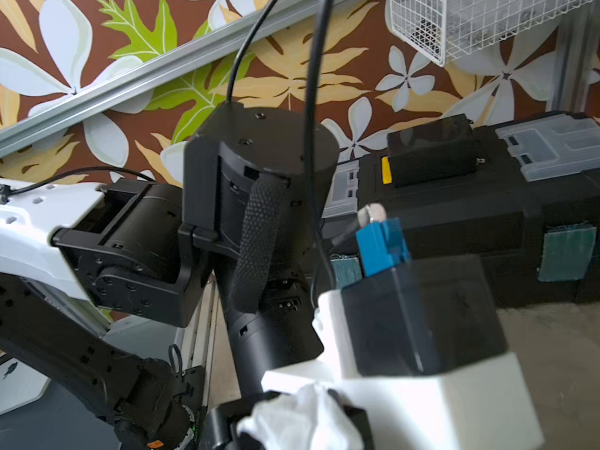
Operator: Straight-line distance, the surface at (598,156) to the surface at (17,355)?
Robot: about 25.5 inches
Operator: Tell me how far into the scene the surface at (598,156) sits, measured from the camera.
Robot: about 14.3 inches
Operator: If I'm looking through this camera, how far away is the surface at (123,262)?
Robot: about 6.8 inches
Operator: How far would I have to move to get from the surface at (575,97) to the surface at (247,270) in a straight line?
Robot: about 26.9 inches
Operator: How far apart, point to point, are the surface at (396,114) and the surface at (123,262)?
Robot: about 20.4 inches
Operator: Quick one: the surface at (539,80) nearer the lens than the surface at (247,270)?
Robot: nope
